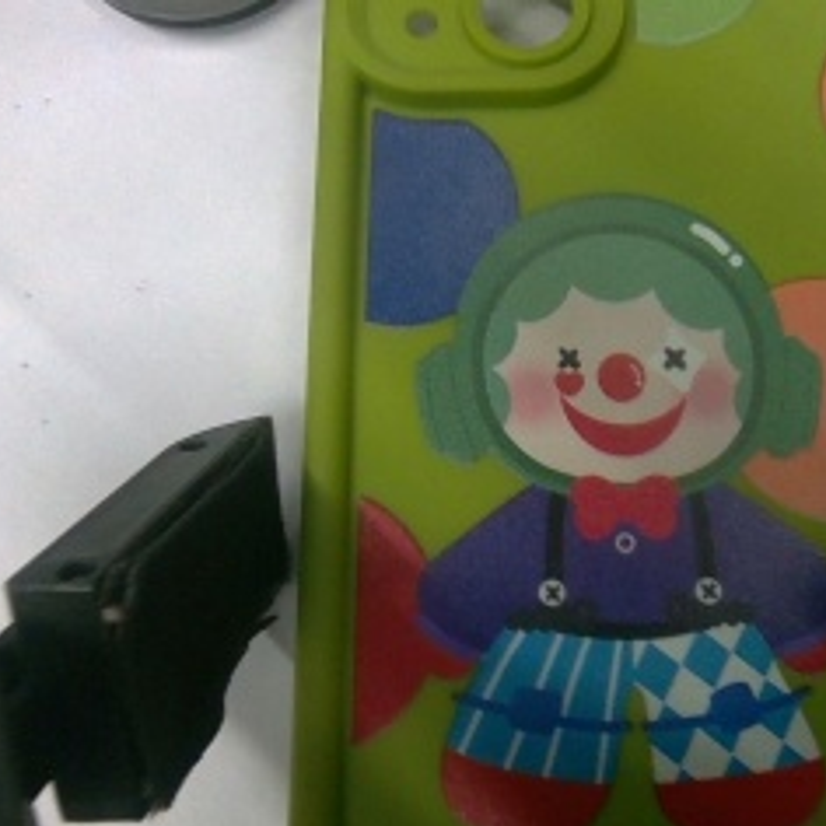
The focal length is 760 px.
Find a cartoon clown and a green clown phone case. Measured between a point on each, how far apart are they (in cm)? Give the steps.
Cartoon clown: pixel (635, 586), depth: about 8.8 cm
Green clown phone case: pixel (628, 645), depth: about 8.7 cm
Offset in the image plane: about 0.7 cm
Depth offset = 8.8 - 8.7 = 0.1 cm
Straight-line distance = sqrt(offset in the image plane^2 + depth offset^2) = sqrt(0.7^2 + 0.1^2) = 0.7 cm
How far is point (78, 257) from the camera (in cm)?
10.8
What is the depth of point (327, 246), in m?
0.096
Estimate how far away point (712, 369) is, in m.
0.093
